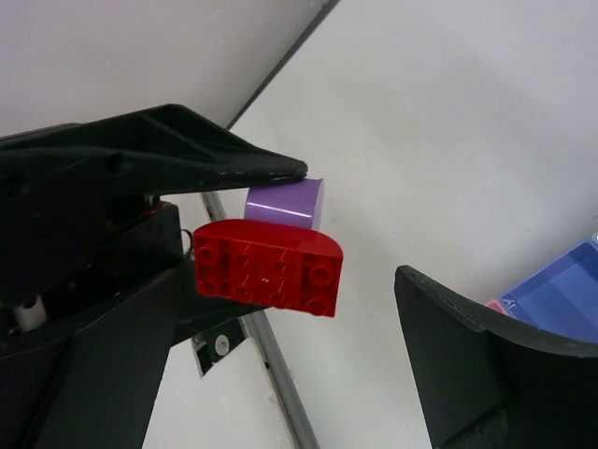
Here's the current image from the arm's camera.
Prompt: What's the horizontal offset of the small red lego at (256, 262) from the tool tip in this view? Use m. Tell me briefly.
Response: It comes to 0.013 metres to the left.

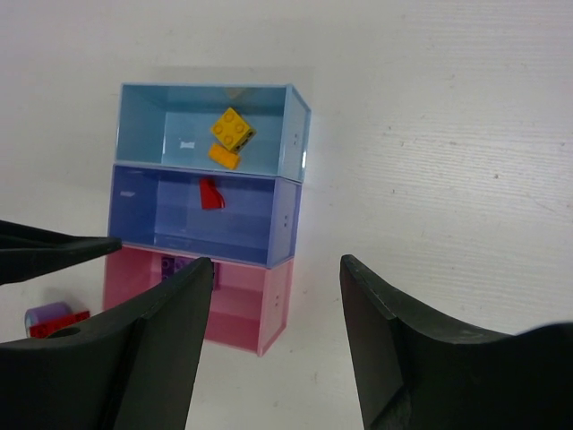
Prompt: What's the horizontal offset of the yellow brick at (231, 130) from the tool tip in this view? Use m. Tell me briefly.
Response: It comes to 0.049 metres to the left.

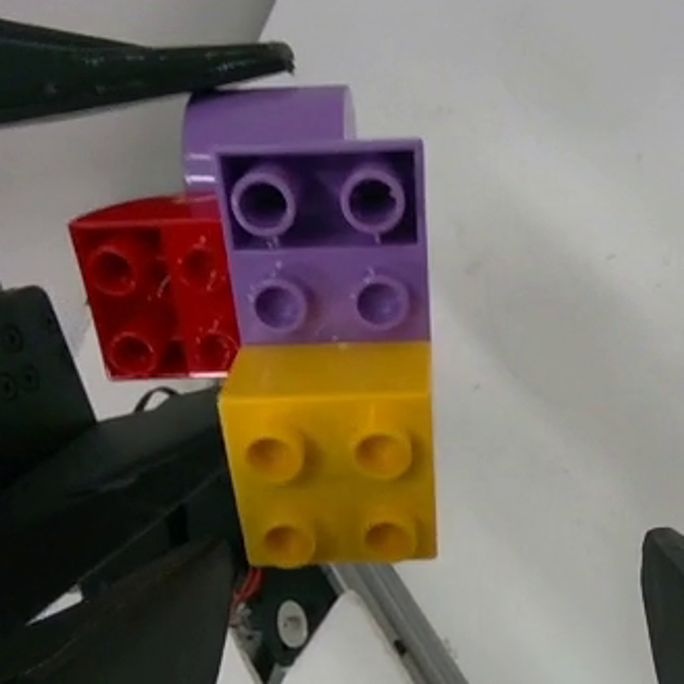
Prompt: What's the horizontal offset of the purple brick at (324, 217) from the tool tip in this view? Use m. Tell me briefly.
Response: It comes to 0.017 metres to the left.

